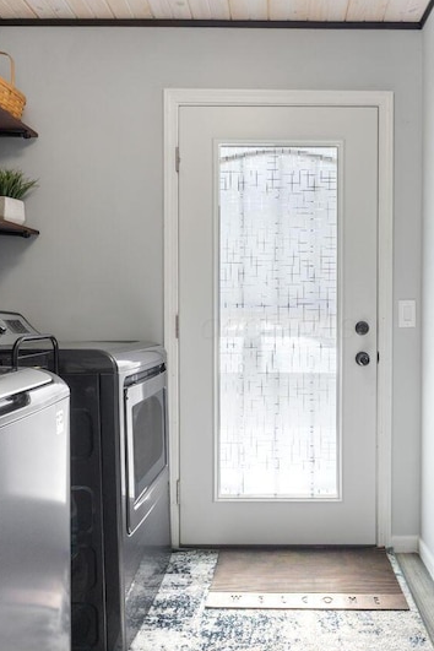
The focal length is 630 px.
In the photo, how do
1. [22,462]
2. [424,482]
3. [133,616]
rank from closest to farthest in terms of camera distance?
[22,462]
[133,616]
[424,482]

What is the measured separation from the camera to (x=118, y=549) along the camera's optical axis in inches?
75.5

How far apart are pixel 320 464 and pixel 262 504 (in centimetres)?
31

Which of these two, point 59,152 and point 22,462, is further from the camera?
point 59,152

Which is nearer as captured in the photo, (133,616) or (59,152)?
(133,616)

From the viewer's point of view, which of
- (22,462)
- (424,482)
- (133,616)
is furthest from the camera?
(424,482)

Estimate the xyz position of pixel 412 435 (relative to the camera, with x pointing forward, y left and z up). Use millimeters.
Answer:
(2699, -860, -485)

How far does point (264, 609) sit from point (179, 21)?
2383 millimetres

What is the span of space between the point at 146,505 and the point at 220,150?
1.50 m

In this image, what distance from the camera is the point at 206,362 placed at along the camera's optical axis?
277cm

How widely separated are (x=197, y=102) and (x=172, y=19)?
0.36 metres

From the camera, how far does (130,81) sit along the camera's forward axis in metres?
2.77

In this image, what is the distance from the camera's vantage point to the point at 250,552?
275cm

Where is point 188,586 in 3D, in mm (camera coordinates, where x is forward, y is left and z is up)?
(2434, 105, -1001)

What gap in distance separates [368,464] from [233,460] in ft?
1.95

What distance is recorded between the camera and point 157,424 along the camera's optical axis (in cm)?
252

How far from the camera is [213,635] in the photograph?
6.80ft

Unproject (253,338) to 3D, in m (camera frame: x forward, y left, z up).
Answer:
(2.75, -0.16, -0.06)

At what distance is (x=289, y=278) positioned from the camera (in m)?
2.71

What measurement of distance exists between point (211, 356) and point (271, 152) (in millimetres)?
918

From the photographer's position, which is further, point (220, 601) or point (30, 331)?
point (30, 331)

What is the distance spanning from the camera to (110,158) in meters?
2.80

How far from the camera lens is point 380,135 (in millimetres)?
2675
